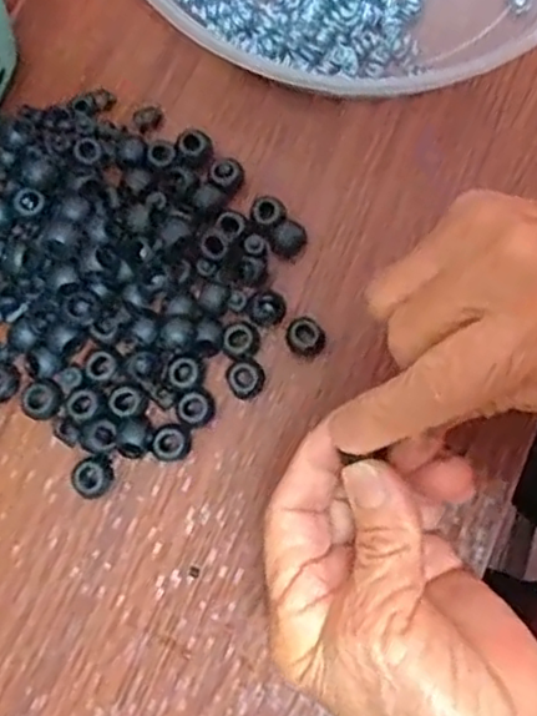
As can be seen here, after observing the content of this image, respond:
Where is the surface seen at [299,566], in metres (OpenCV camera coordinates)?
(0.011, 0.066, 0.266)

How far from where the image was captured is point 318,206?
0.339 meters

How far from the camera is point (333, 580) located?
26.6 cm

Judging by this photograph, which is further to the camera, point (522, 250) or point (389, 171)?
point (389, 171)

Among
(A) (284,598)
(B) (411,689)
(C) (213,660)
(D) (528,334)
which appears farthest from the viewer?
(C) (213,660)

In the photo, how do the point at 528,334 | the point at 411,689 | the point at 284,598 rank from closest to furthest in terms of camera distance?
the point at 528,334 → the point at 411,689 → the point at 284,598

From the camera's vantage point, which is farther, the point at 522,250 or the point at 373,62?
the point at 373,62

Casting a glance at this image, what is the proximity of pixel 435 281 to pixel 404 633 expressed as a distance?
0.104 m

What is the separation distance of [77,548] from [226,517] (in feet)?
0.196

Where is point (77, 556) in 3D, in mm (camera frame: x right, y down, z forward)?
(-74, 77, 334)

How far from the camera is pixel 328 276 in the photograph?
33.3 centimetres

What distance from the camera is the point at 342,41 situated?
0.338 meters

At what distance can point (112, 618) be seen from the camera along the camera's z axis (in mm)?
328

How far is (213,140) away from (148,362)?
10.1cm

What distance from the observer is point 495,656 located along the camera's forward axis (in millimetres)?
252

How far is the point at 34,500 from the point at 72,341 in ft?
0.224

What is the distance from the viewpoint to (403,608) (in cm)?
24.4

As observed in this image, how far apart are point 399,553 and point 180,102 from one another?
21.6 centimetres

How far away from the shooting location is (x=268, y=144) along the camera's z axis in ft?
1.134

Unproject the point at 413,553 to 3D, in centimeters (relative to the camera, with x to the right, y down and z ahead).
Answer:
(4.6, 6.0, 25.4)

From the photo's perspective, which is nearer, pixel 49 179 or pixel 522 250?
pixel 522 250

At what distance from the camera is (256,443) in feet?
1.110
